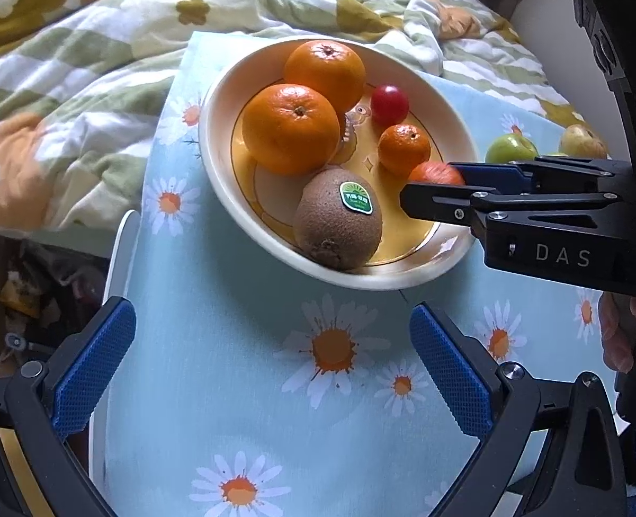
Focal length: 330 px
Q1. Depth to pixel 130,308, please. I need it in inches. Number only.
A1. 4.0

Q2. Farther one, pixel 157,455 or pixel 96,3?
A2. pixel 96,3

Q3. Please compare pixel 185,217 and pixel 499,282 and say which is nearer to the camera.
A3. pixel 185,217

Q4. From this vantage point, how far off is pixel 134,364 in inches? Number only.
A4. 5.9

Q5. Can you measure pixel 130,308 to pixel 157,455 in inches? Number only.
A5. 4.0

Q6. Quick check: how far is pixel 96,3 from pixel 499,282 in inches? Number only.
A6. 29.8

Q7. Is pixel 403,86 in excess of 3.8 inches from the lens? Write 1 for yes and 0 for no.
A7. 1

